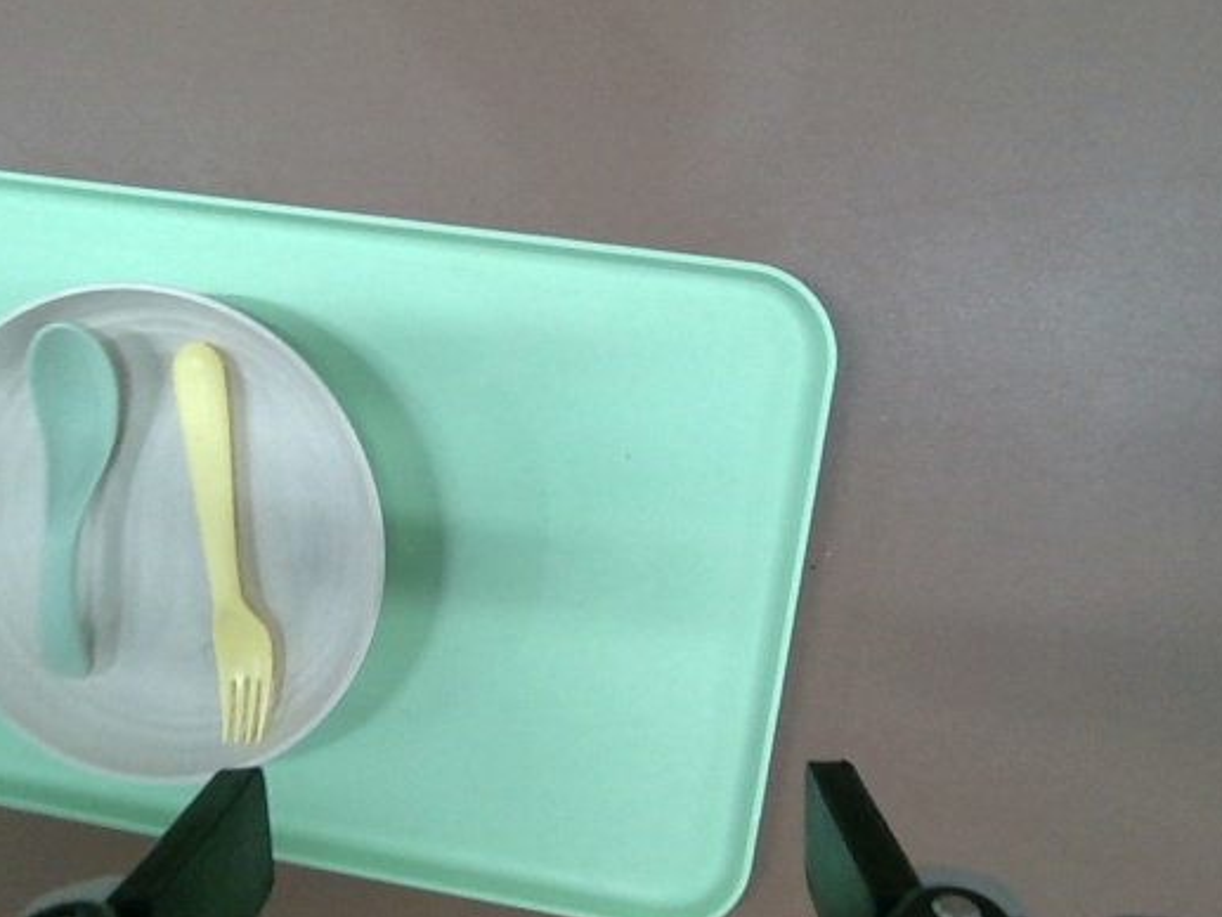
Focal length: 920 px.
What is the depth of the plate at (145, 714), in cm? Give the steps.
Physical size ≈ 19.9 cm
Edges: (143, 287), (143, 776)
Apparent size = 776 − 287 = 489 px
Depth = focal length × physical size / apparent size = 920 × 19.9 / 489 = 37.4 cm
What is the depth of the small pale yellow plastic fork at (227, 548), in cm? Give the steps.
Physical size ≈ 16.0 cm
Edges: (199, 344), (255, 740)
Apparent size = √((255 − 199)² + (740 − 344)²) = 400 px
Depth = focal length × physical size / apparent size = 920 × 16.0 / 400 = 36.8 cm
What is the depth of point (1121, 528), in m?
0.336
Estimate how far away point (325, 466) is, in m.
0.363
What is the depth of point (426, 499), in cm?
36.2
